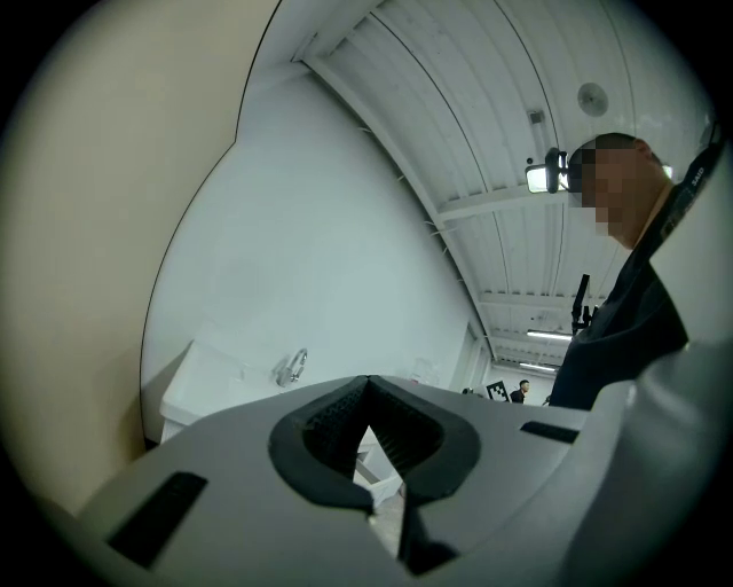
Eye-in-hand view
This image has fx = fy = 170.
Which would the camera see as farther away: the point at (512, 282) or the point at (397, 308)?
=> The point at (512, 282), I'd say.
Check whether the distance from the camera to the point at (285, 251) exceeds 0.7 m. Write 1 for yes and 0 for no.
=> 1
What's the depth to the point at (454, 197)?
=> Looks like 1.67 m.
